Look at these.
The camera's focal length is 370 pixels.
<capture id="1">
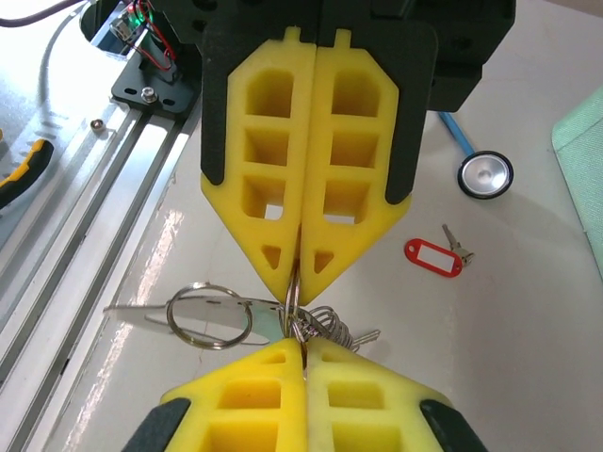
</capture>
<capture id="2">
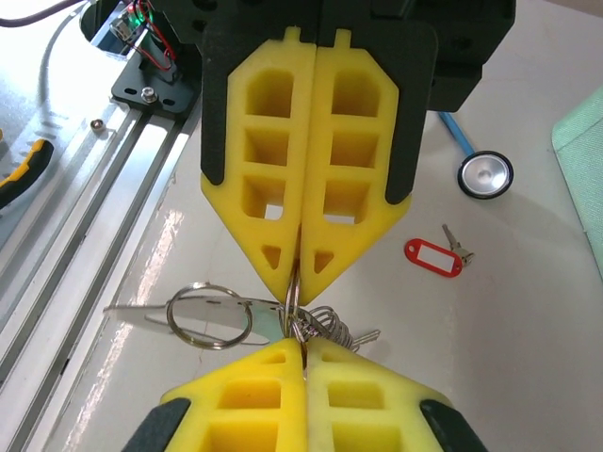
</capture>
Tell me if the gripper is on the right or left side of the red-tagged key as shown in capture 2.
left

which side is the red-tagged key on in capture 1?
right

